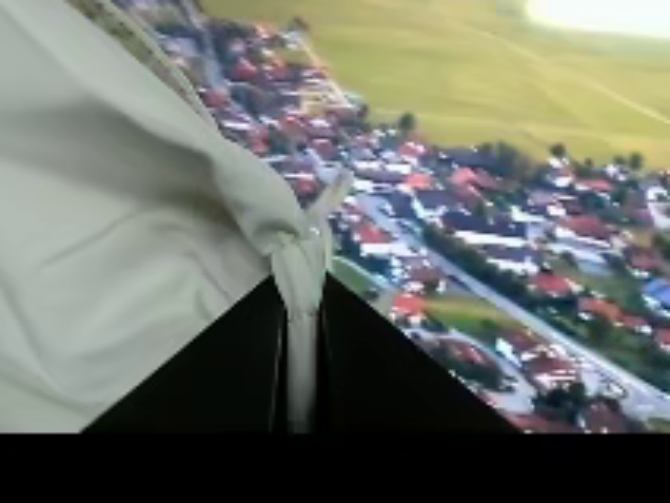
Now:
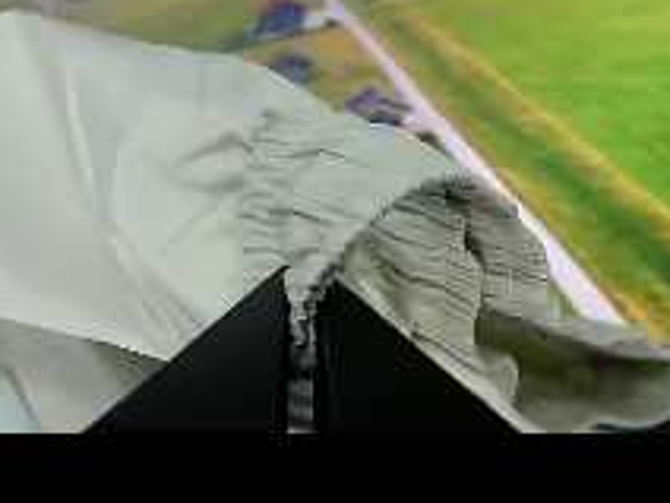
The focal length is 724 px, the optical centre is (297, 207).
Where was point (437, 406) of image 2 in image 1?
on the gripper
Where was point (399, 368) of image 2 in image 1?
on the gripper
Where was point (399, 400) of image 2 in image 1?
on the gripper
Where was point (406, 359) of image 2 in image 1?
on the gripper
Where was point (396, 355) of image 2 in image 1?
on the gripper
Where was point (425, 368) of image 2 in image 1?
on the gripper
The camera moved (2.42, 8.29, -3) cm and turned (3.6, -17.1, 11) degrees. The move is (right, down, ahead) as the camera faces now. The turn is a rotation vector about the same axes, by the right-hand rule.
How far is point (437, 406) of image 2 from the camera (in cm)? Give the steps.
Same point in image 1: it moves with the camera, so can't triangulate
Estimated depth ≈ 10.4 cm
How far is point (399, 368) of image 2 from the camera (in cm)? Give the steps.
Same point in image 1: it moves with the camera, so can't triangulate
Estimated depth ≈ 11.7 cm
